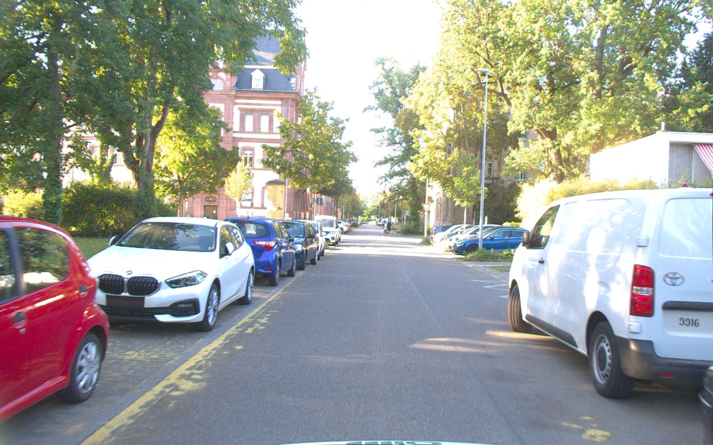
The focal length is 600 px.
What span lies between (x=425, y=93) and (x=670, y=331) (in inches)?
2212

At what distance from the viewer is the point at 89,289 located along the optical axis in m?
4.83

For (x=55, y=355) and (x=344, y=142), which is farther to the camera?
(x=344, y=142)

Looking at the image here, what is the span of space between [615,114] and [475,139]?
23986 mm

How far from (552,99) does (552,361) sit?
39701mm

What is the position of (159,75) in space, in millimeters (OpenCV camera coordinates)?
(-6019, -4072, 17835)

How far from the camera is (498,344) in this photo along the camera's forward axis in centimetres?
778

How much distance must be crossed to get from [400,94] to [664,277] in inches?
2745

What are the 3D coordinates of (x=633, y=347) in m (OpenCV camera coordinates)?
(2.29, 1.03, 5.06)

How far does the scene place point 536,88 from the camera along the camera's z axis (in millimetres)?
48039

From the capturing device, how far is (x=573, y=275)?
6574 millimetres

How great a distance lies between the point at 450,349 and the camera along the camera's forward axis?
733 centimetres

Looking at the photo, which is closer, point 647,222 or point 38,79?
point 647,222

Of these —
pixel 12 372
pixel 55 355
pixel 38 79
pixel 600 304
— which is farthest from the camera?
pixel 38 79

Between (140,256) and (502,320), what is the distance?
567cm

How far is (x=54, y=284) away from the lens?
4.35 meters

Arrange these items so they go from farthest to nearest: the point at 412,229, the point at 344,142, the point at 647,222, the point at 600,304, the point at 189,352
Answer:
the point at 412,229 > the point at 344,142 > the point at 189,352 > the point at 600,304 > the point at 647,222

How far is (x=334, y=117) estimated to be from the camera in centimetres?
3478

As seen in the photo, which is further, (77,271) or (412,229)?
(412,229)

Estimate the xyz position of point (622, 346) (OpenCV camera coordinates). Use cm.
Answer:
(232, 109, 535)

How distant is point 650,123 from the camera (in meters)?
41.0

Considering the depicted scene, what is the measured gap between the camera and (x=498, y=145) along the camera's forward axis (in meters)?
66.7

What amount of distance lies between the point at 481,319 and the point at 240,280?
396 centimetres
